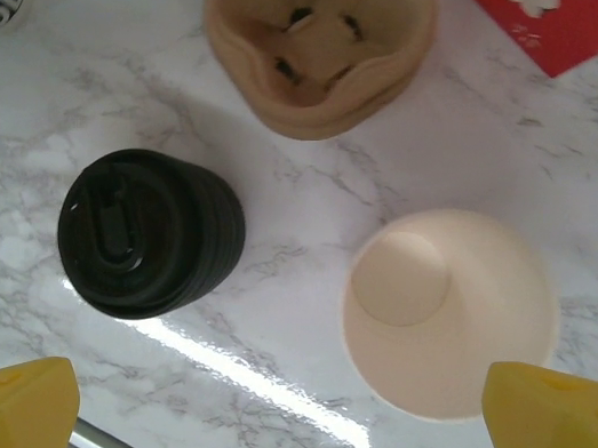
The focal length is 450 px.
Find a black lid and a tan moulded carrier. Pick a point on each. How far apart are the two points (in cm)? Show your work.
Black lid: pixel (129, 236), depth ≈ 22.0 cm
Tan moulded carrier: pixel (319, 16), depth ≈ 26.5 cm
Gap across the image ≈ 16.0 cm
Depth gap = 26.5 − 22.0 = 4.5 cm
Distance = √(gap across the image² + depth gap²) = √(16.0² + 4.5²) = 16.6 cm
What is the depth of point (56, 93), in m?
0.31
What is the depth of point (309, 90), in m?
0.26
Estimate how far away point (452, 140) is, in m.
0.29
